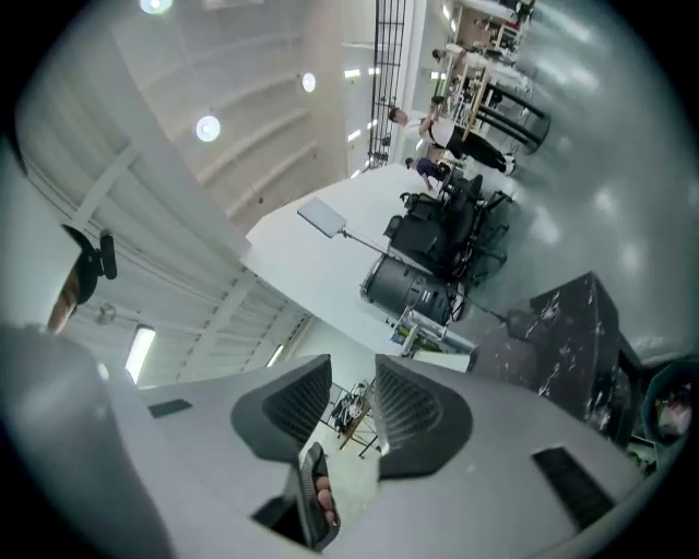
Q: Could you estimate how far the point at (x=307, y=306) is from the camera?
a. 1.7 m
b. 2.5 m
c. 3.5 m
A: a
Q: depth from camera for the point at (x=488, y=214)
a. 3.2 m
b. 1.8 m
c. 6.0 m
d. 11.0 m
A: b
Q: Which is further off, the point at (x=374, y=345) or the point at (x=388, y=278)?
a. the point at (x=388, y=278)
b. the point at (x=374, y=345)
A: a
Q: Estimate how far from the lens the point at (x=226, y=294) is.
a. 2.2 m
b. 1.3 m
A: a
Q: Given 0.9 m, is the point at (x=232, y=295) nearer the camera than that?
a. No
b. Yes
A: a
